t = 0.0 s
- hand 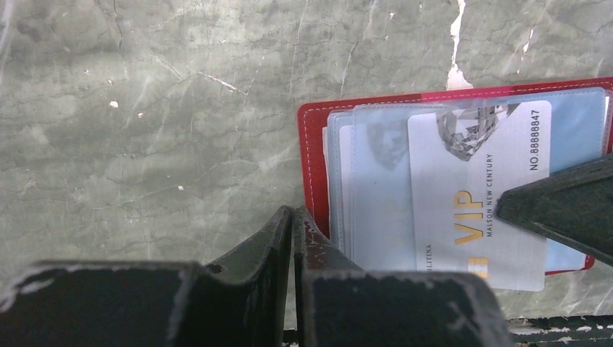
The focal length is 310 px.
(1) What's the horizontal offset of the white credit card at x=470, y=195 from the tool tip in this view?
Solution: right by 0.079 m
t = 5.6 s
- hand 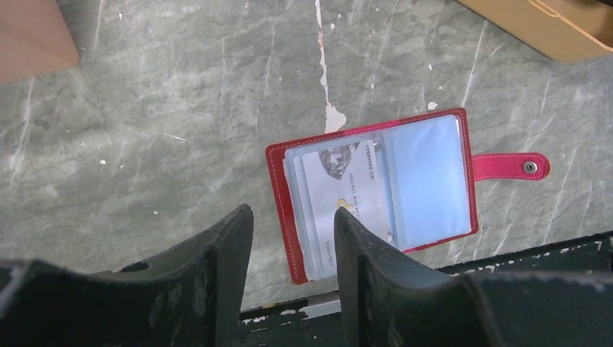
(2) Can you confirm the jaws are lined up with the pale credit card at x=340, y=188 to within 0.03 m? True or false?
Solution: false
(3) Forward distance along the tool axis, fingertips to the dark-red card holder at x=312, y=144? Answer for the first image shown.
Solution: 0.021 m
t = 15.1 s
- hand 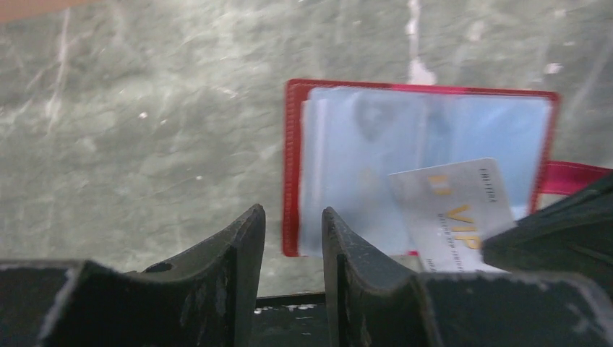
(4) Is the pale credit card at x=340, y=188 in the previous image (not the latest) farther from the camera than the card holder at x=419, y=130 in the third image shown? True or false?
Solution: true
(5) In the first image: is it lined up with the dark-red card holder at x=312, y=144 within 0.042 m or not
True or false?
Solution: true
